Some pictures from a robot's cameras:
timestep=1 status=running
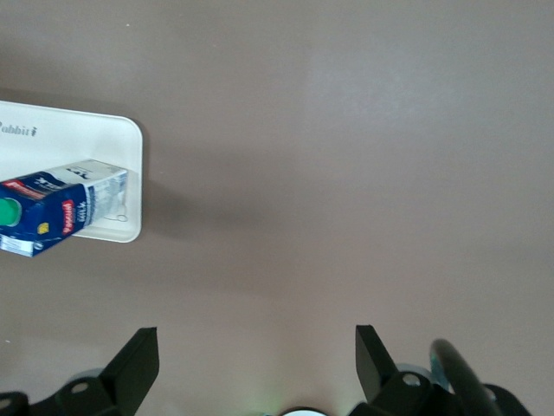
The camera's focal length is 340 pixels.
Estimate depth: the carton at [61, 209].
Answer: 42.5 centimetres
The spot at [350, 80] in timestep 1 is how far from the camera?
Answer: 51.4 centimetres
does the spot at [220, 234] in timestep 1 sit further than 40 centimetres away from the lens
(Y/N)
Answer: Y
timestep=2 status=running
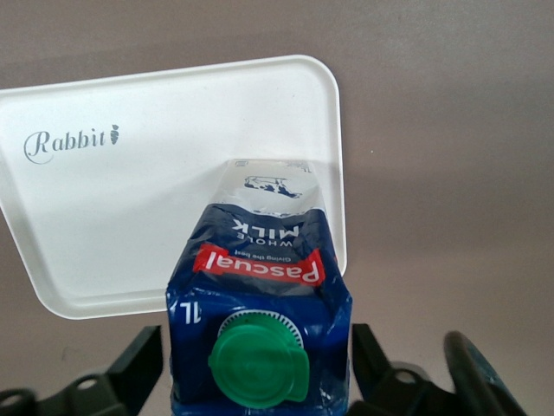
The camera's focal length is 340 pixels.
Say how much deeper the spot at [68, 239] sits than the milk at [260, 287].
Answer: 19.1 centimetres
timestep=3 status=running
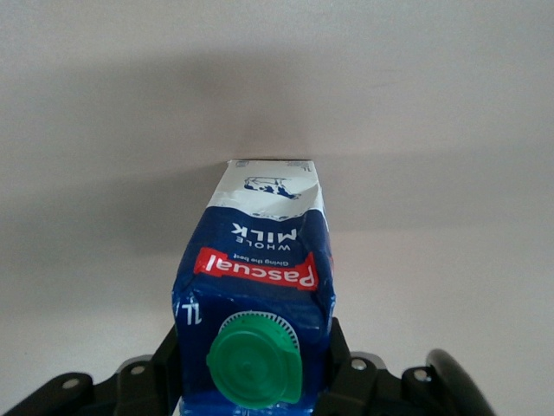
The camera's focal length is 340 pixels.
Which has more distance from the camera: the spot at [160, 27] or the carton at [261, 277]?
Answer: the spot at [160, 27]
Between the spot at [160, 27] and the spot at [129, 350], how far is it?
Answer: 36.0 centimetres
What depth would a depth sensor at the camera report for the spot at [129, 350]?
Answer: 40.8 centimetres
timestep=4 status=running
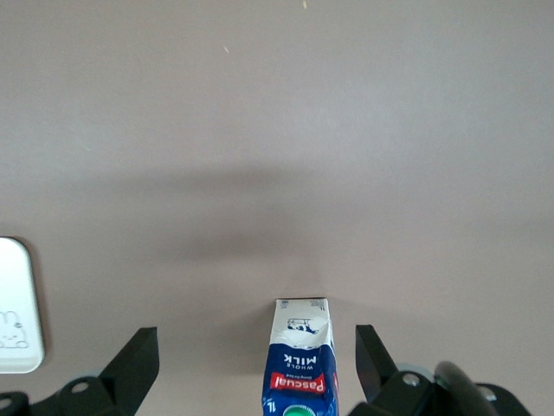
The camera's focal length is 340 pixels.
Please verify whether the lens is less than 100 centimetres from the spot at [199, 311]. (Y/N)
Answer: Y
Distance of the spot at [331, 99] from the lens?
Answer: 44.3 centimetres
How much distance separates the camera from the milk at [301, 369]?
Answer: 34.7 centimetres
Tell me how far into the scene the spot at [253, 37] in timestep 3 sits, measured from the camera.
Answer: 24.7 centimetres
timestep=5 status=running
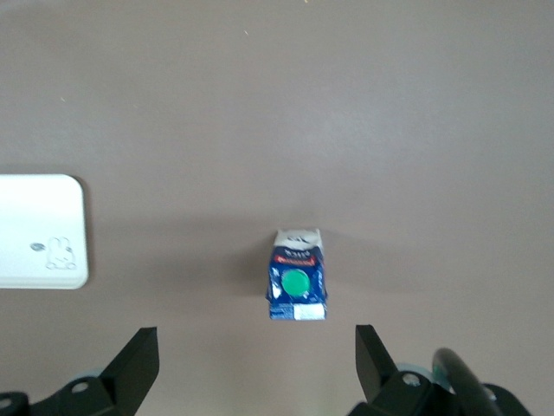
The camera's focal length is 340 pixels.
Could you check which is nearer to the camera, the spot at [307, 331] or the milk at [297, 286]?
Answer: the milk at [297, 286]
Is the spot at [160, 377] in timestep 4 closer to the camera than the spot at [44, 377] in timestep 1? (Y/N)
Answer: Y
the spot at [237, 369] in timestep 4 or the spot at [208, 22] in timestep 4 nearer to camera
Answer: the spot at [208, 22] in timestep 4
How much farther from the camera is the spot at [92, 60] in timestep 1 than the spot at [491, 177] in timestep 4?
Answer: 8.3 centimetres
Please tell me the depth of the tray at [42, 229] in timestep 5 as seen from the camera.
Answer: 64.1 centimetres
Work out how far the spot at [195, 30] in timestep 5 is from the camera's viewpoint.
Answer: 58.6 centimetres
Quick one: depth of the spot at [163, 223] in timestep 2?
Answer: 31.6 centimetres
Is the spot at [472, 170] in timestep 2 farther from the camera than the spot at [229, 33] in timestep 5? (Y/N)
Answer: N
